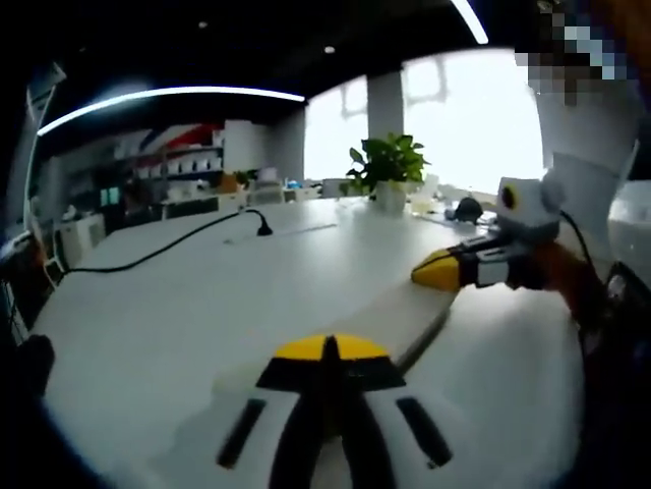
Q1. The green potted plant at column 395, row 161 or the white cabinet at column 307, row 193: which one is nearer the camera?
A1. The closer one is the green potted plant.

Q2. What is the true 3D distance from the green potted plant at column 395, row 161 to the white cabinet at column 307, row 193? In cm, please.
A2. About 252.7 centimeters apart.

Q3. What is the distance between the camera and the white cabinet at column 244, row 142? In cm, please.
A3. About 449.1 centimeters.

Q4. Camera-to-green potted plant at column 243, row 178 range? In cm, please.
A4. The green potted plant at column 243, row 178 sits about 289.8 centimeters away.

